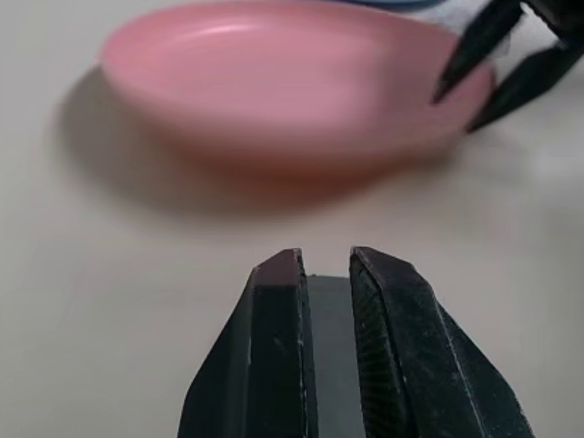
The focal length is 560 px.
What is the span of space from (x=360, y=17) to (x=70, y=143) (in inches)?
7.55

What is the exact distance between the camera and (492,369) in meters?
0.069

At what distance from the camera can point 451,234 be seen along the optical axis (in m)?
0.240

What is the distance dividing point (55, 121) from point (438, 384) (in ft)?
0.834

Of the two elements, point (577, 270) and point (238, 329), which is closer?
point (238, 329)

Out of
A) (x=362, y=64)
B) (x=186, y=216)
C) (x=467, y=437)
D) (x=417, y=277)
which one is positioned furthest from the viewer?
(x=362, y=64)

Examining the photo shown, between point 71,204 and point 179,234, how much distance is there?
49mm

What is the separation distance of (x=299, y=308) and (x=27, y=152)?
0.222m

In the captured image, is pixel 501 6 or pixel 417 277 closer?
pixel 417 277

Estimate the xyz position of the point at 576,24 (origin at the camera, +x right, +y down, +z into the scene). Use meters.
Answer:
(0.130, -0.089, 0.256)

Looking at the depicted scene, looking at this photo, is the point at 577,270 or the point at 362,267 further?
the point at 577,270

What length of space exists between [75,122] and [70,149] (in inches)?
0.83

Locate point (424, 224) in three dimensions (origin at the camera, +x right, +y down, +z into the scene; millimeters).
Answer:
(57, 2, 242)

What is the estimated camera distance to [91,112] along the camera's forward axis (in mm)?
276

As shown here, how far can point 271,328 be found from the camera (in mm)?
70

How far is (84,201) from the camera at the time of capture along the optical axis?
0.233m

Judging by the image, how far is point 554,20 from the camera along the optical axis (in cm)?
26.0

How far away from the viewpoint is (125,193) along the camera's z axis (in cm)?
23.8

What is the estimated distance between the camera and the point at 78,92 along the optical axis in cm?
28.7

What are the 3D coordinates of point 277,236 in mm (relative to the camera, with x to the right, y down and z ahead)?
(-6, 7, 229)

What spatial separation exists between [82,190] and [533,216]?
200mm

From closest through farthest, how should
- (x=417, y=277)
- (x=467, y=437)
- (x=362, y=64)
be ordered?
(x=467, y=437) → (x=417, y=277) → (x=362, y=64)

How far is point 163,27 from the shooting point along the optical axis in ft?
1.024
